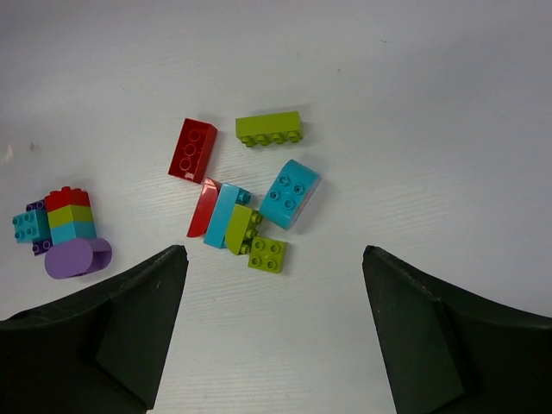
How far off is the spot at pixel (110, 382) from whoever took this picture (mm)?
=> 84mm, roughly.
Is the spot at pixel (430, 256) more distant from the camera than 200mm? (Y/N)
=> Y
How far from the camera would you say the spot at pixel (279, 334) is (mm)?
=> Maybe 339mm.
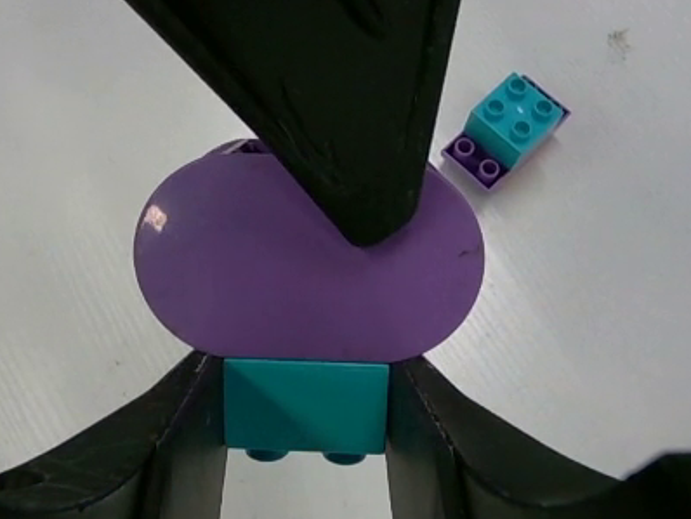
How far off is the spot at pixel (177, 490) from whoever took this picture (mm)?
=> 91mm, roughly.
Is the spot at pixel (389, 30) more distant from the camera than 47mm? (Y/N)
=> Y
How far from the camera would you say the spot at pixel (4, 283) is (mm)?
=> Maybe 327mm.
